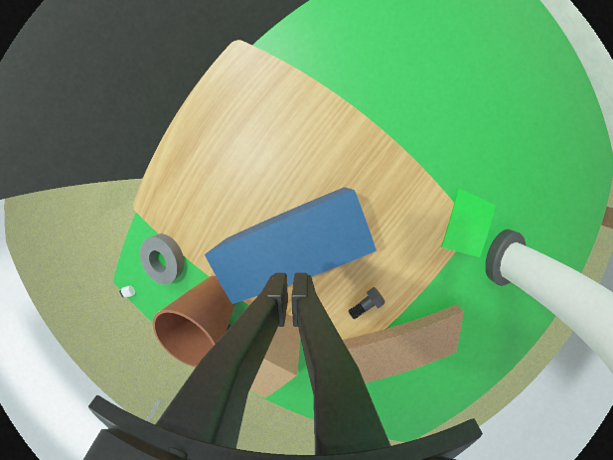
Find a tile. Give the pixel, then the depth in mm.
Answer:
[468,224], 238 mm

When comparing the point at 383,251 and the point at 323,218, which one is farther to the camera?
the point at 383,251

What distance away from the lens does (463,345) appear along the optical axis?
11.57 inches

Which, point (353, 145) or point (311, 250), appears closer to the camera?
point (311, 250)

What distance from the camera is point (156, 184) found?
240mm

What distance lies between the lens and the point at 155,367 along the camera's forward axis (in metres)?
1.340

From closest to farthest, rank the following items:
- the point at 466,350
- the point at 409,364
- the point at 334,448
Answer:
the point at 334,448 < the point at 409,364 < the point at 466,350

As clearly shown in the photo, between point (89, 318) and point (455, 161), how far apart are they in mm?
2771

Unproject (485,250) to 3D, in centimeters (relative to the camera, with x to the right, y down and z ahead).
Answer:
(26.9, 3.1, 25.0)

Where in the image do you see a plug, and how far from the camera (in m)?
(127, 291), 0.271 m

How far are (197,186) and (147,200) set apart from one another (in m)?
0.088

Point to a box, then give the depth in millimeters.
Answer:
(406,345), 261 millimeters

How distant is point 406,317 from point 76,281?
2495 mm

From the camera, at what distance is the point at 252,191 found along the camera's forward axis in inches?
9.45

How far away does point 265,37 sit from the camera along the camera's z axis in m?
0.195

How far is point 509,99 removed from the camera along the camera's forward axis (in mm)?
192

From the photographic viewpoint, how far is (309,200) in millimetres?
241

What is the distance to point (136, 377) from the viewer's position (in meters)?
1.435

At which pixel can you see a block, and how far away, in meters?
[293, 244], 0.190 meters

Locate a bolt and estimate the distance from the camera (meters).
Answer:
(367,303), 0.249 meters

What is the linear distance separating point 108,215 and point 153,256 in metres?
1.341

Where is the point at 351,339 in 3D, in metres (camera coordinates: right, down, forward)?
(0.064, 0.155, 0.280)

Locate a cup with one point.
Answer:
[203, 312]
